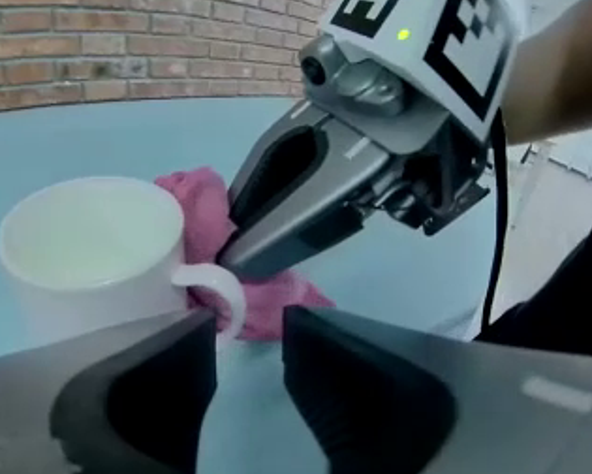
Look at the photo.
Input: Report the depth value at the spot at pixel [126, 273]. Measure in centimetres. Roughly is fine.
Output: 10 centimetres
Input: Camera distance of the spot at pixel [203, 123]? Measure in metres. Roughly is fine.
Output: 0.50 metres
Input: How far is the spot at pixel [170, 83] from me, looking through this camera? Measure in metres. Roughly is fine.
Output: 0.61 metres
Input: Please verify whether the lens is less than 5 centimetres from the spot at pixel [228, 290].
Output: no
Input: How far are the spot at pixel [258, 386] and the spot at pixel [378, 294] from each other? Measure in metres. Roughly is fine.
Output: 0.12 metres
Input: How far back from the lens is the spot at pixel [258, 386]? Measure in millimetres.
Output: 152 millimetres
